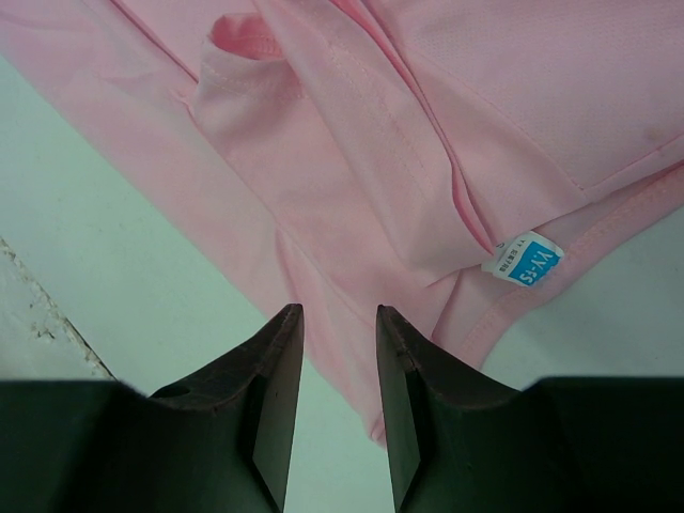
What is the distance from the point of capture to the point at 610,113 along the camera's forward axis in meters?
0.150

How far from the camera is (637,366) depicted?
175mm

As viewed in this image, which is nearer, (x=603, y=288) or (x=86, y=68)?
(x=603, y=288)

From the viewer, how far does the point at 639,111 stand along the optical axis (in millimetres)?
147

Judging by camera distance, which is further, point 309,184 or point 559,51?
point 309,184

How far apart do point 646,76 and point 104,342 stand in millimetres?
407

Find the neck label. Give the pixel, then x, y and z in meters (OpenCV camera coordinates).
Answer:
(523, 260), at (0.079, 0.002, 0.180)

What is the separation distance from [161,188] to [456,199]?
18.7cm

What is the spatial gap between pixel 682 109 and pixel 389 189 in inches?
4.30

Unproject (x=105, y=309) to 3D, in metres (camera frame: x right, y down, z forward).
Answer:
(-0.195, 0.046, 0.349)

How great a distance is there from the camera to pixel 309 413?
27.4cm

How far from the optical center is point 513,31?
0.156 meters

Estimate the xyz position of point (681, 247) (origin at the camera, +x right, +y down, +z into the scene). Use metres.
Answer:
(0.129, -0.003, 0.156)

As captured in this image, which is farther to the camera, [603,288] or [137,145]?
[137,145]

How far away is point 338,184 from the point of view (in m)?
0.209

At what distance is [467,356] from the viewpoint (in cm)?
20.9

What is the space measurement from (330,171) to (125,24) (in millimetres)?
155

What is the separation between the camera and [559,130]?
15.8 centimetres
